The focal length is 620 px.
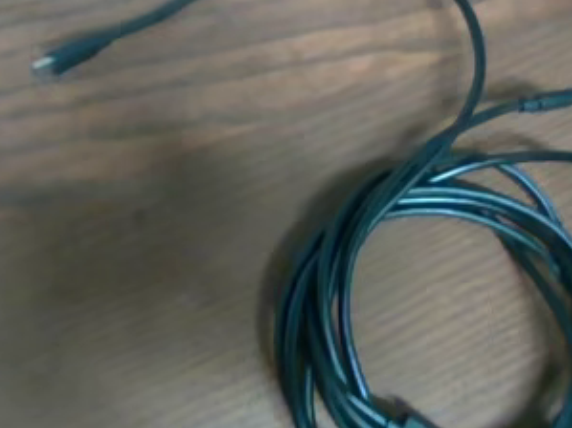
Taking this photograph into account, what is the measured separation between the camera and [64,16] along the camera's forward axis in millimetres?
260

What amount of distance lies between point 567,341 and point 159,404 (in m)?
0.164

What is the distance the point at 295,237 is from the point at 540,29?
15.9 centimetres

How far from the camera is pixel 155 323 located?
22.6 centimetres

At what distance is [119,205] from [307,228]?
7.2cm

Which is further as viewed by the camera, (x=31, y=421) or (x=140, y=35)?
(x=140, y=35)

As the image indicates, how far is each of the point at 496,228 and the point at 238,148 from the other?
0.110 meters

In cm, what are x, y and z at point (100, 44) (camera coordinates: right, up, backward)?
(-7.4, 6.7, -25.6)

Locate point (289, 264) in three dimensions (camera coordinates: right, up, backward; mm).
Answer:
(2, -20, -241)

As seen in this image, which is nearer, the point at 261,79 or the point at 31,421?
the point at 31,421

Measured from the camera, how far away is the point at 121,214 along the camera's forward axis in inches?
9.33

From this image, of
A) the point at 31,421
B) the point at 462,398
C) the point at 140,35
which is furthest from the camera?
the point at 140,35

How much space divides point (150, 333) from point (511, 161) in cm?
16.5

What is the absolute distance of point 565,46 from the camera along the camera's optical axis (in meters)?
0.294

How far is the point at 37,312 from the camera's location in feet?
0.726

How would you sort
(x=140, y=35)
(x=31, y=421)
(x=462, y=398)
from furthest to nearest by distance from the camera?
(x=140, y=35)
(x=462, y=398)
(x=31, y=421)

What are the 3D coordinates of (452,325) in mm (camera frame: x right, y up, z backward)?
(66, -45, -243)

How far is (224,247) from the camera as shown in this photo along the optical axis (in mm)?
239

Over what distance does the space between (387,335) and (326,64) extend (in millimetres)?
118

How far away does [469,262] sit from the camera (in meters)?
0.252

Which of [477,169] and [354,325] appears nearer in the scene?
[354,325]

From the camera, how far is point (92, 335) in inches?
8.73

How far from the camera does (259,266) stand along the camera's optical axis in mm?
239
